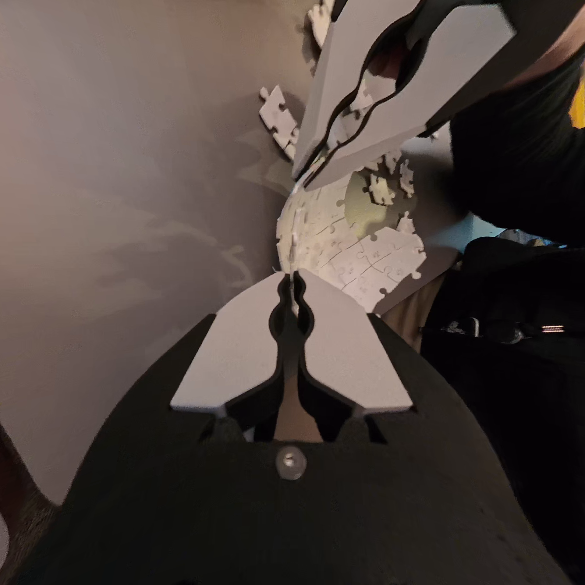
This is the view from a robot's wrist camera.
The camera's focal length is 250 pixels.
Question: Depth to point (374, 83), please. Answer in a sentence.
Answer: From the viewpoint of this photo, point (374, 83) is 9.7in away.

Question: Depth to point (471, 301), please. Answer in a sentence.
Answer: From the viewpoint of this photo, point (471, 301) is 11.9in away.

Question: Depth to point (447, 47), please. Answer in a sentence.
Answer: From the viewpoint of this photo, point (447, 47) is 4.0in away.

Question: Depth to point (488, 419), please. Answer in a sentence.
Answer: From the viewpoint of this photo, point (488, 419) is 9.4in away.

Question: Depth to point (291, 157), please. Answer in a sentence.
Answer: From the viewpoint of this photo, point (291, 157) is 7.1in away.

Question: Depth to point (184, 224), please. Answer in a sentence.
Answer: From the viewpoint of this photo, point (184, 224) is 5.4in away.

